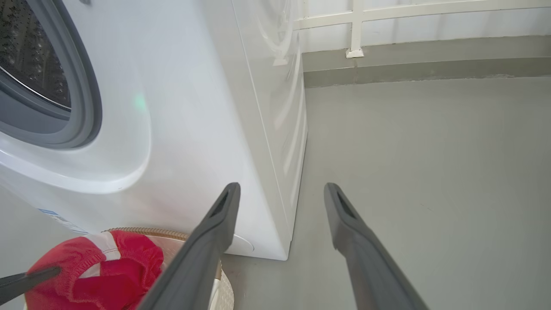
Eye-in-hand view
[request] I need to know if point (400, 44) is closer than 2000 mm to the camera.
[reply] yes
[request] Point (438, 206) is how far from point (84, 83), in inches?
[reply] about 25.6 in
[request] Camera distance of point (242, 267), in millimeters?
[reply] about 454 mm
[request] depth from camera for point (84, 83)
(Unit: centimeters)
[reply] about 21.1 cm
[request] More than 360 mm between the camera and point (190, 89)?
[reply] no
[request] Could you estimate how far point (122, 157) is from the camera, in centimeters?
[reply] about 28.9 cm
